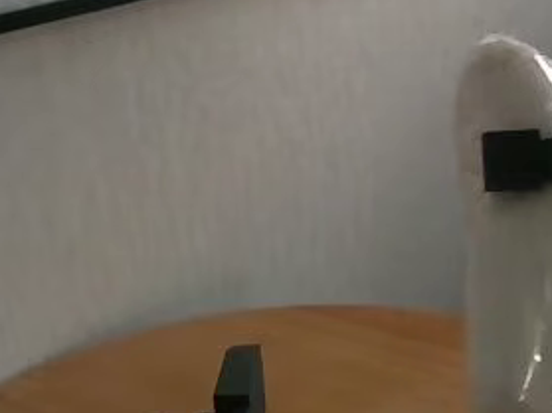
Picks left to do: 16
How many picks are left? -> 16 picks
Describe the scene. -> A brown surface with a curved edge fills the bottom of the view, with a plain grey background behind it. A pale, glossy object with a rounded top stands at the right, and black gripper tips show at the bottom and right.
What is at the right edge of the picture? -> A pale, shiny, round-topped object
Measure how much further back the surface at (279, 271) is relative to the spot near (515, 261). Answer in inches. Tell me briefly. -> 19.5 in behind.
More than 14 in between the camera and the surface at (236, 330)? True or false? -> True.
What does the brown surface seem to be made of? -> It looks like wood or a wood-effect material.
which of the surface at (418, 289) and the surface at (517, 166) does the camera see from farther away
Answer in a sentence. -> The surface at (418, 289) lies farther out.
